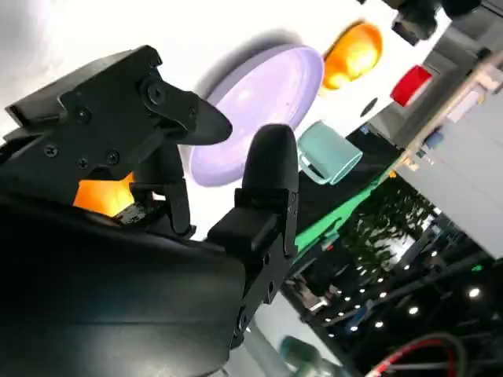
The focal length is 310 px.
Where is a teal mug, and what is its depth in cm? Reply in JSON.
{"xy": [324, 149], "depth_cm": 52.6}
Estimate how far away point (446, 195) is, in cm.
254.6
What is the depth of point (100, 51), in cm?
18.1
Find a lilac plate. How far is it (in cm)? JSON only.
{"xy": [271, 89], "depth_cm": 34.6}
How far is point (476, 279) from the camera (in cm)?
430.6
